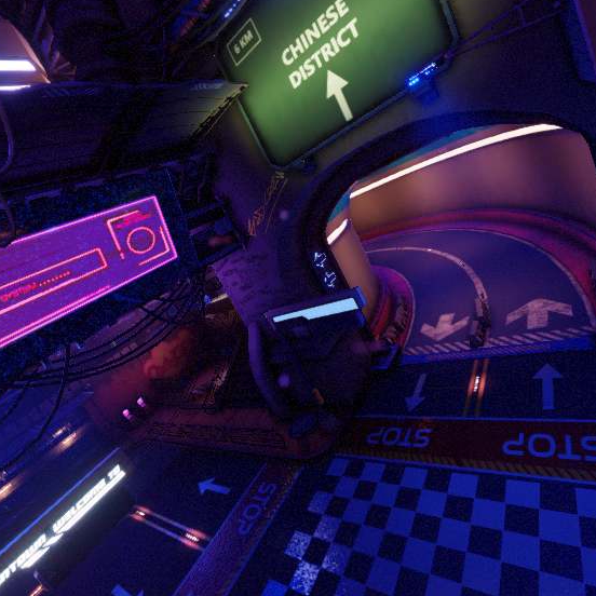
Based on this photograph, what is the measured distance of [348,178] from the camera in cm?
1645

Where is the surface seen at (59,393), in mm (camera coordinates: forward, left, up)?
(10659, 7491, -2985)

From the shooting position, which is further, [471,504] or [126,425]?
[126,425]

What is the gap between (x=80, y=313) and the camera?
11092 mm

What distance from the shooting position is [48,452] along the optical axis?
2761cm

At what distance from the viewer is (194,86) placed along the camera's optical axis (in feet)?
32.5

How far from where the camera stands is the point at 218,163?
16.7 meters

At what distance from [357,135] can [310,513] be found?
50.0 feet

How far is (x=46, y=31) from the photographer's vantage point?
3866 centimetres

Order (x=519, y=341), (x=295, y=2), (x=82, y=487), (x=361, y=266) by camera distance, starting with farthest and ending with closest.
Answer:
(x=361, y=266) > (x=519, y=341) > (x=295, y=2) > (x=82, y=487)

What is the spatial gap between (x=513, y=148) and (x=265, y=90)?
82.3ft

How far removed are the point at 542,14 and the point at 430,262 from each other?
27225mm

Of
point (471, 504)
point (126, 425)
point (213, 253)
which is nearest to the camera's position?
point (471, 504)

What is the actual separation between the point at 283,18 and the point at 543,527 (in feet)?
58.9

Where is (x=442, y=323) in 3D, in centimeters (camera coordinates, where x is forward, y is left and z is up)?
(2351, -955, -164)

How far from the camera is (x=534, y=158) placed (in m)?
26.4

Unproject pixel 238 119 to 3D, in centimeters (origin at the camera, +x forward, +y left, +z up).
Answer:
(1497, 268, 796)

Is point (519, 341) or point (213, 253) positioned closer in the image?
point (213, 253)

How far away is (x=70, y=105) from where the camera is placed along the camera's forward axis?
25.2ft

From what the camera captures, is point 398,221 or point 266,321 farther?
point 398,221

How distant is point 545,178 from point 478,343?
15.9m

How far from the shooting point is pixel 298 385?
21114mm

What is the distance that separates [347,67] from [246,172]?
21.3ft
